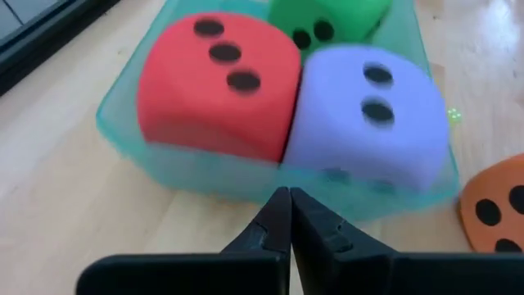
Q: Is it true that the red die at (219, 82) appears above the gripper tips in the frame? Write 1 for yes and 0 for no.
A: 1
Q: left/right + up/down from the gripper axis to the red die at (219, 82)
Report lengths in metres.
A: 0.032 m left; 0.042 m up
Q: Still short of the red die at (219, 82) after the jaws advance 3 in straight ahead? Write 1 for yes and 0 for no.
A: 0
